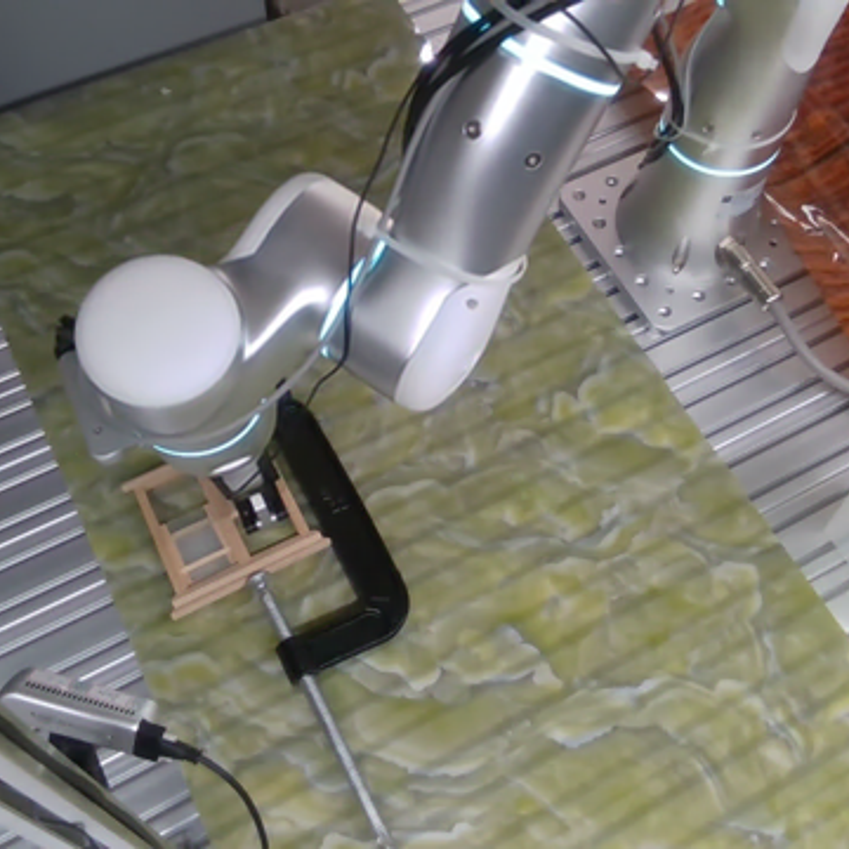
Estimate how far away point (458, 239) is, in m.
0.637
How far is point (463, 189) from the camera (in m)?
0.621
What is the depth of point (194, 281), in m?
0.611
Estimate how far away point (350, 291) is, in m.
0.671
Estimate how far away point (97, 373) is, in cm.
60.1
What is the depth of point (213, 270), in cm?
62.0
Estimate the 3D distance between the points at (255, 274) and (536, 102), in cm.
19.6
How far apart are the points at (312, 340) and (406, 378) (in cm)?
6.6
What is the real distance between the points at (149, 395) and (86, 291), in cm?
6.7
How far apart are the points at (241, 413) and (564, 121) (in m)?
0.282
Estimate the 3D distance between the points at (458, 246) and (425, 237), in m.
0.021
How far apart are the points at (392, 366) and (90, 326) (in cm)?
18.0
